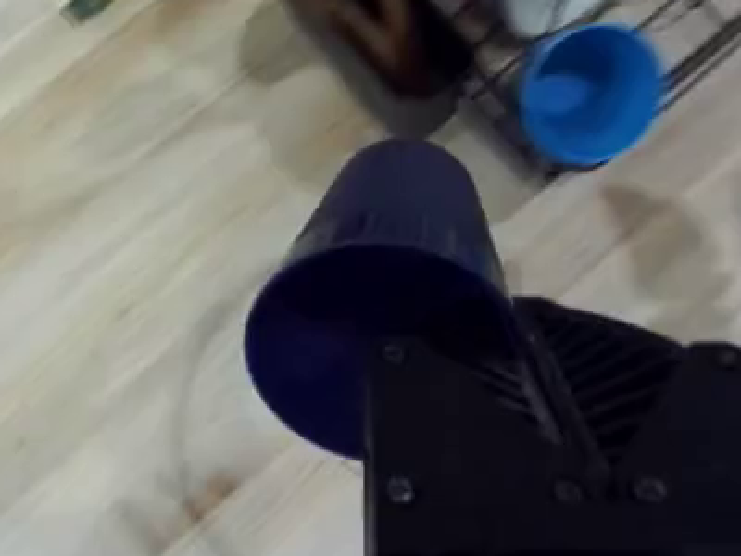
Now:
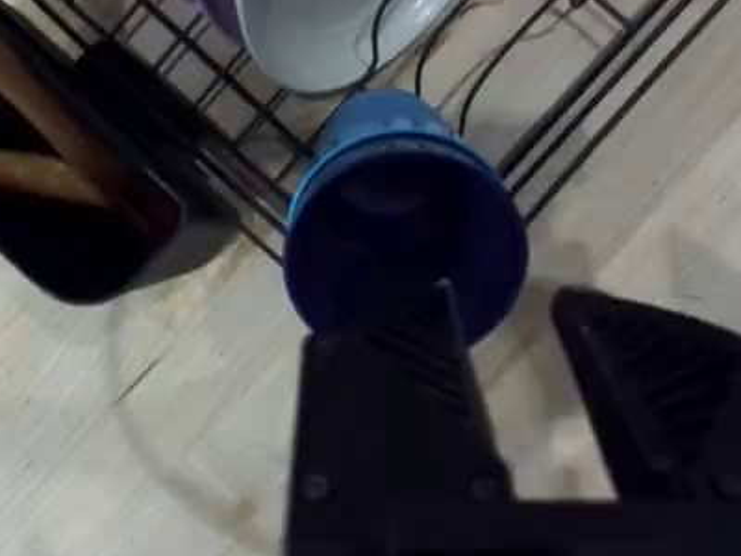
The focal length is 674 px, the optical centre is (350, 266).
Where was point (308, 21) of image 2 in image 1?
out of view
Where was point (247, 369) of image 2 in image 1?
hidden
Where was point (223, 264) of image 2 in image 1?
hidden
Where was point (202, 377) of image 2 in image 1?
hidden
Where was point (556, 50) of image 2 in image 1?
[670, 40]
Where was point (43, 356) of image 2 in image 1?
[292, 196]
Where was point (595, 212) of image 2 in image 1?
[687, 150]
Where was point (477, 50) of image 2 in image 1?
hidden
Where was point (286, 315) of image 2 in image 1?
hidden
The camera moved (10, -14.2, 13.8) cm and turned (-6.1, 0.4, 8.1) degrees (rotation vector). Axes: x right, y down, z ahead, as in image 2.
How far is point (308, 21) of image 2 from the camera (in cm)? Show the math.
Same point in image 1: out of view, so can't triangulate
Depth ≈ 28.6 cm
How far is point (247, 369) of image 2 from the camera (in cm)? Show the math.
Same point in image 1: hidden, so can't triangulate
Depth ≈ 34.1 cm
